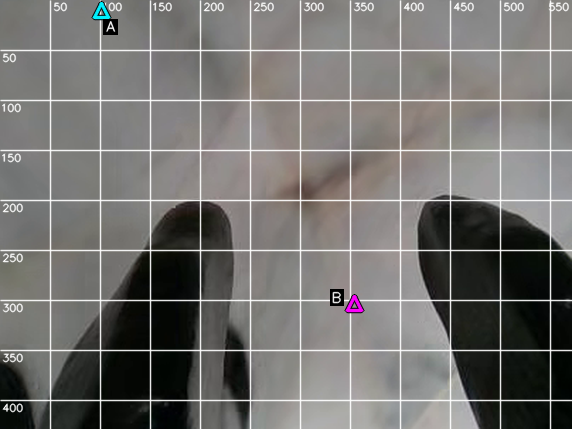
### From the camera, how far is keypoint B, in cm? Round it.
About 66 centimeters.

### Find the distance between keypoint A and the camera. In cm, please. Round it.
About 75 centimeters.

